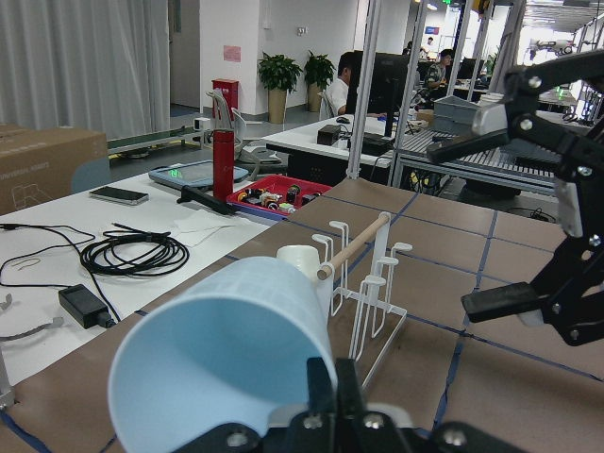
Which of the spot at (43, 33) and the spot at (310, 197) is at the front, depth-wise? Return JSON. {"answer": "spot at (310, 197)"}
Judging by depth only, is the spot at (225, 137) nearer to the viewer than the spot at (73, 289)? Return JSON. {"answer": false}
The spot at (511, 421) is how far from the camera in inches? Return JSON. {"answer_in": 22.2}
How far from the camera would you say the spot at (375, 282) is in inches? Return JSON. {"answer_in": 21.1}
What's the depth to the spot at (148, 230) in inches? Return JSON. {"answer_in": 45.2}
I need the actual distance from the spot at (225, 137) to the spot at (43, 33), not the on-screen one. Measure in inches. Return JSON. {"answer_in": 117.5}
